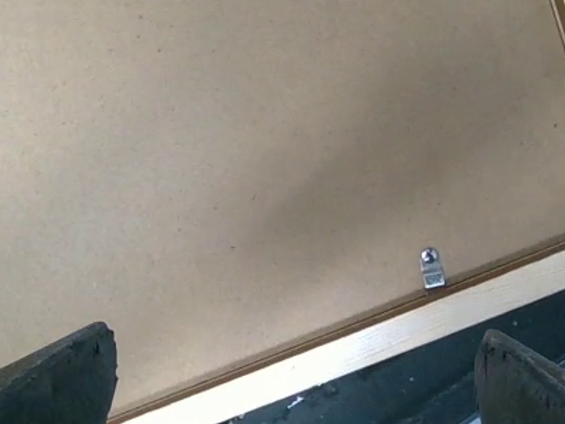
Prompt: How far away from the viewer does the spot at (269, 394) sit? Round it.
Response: 24 cm

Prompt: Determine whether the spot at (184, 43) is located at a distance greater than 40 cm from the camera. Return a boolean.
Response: false

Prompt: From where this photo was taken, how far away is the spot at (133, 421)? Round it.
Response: 25 cm

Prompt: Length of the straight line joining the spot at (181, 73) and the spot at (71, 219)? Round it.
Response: 7 cm

